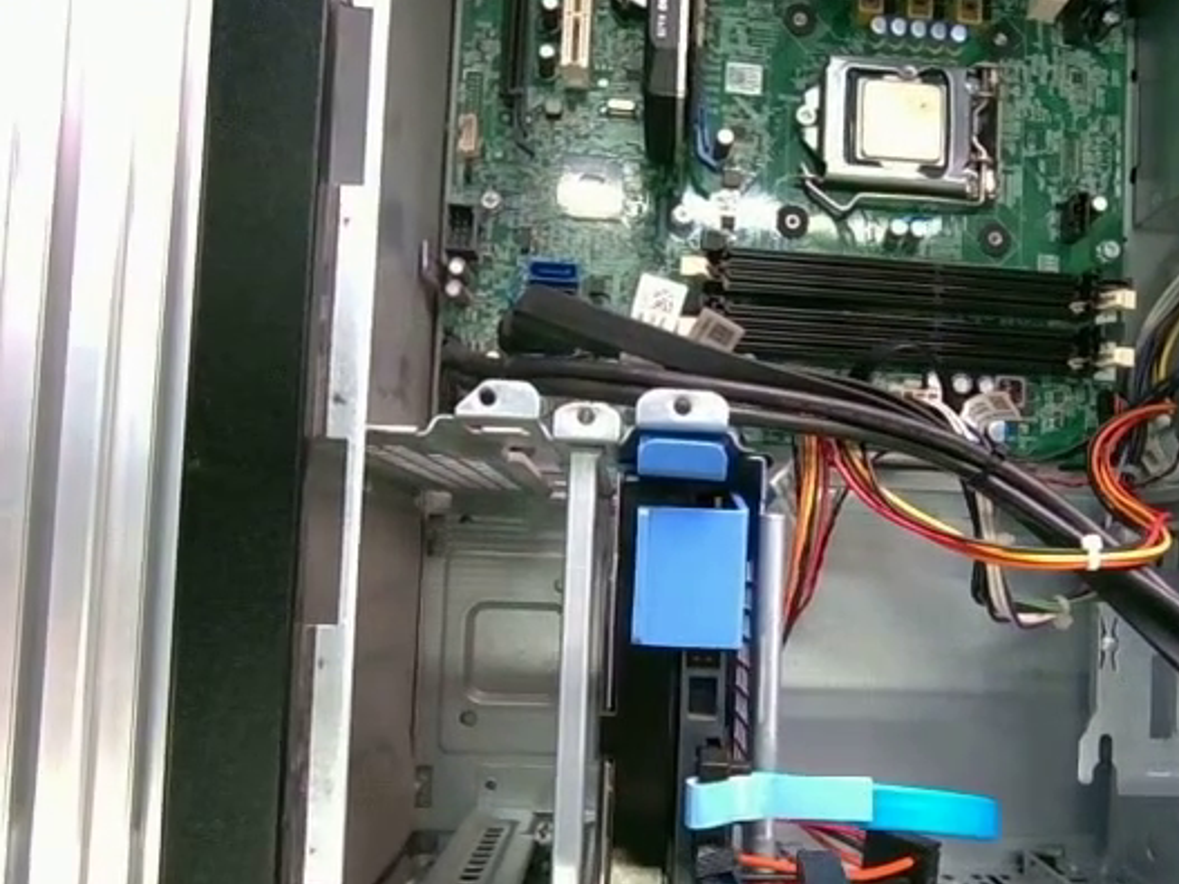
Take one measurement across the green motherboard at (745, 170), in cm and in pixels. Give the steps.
True size ~ 24.6 cm
Edge pixels: (448, 170), (1124, 170)
Size in pixels = 1124 - 448 = 676 px
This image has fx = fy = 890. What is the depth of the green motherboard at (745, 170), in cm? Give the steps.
Depth = focal length * true size / size in pixels = 890 * 24.6 / 676 = 32.4 cm
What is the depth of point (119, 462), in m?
0.306
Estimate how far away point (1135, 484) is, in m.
0.308
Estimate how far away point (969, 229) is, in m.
0.320
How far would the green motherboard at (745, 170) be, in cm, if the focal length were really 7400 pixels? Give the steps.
Depth = focal length * true size / size in pixels = 7400 * 24.6 / 676 = 269.3 cm
